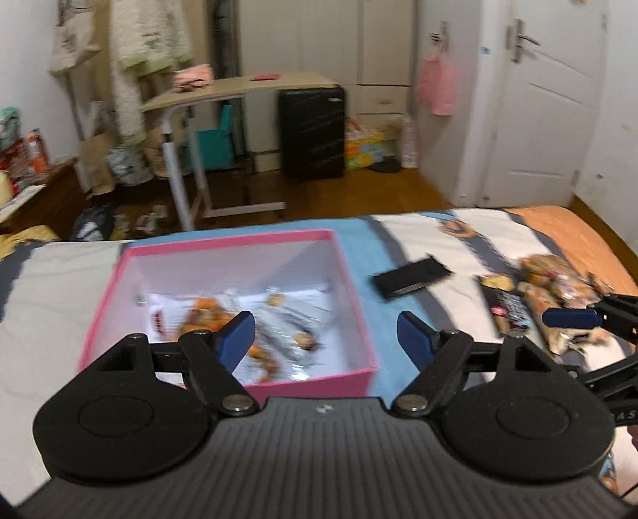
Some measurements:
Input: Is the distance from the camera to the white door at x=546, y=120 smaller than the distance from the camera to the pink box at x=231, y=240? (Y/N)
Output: N
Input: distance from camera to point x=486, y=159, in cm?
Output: 127.3
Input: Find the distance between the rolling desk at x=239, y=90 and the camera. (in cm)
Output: 73.7
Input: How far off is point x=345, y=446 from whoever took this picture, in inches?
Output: 1.9
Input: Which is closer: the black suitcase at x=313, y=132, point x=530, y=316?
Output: point x=530, y=316
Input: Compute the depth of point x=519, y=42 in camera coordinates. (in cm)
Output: 87.0
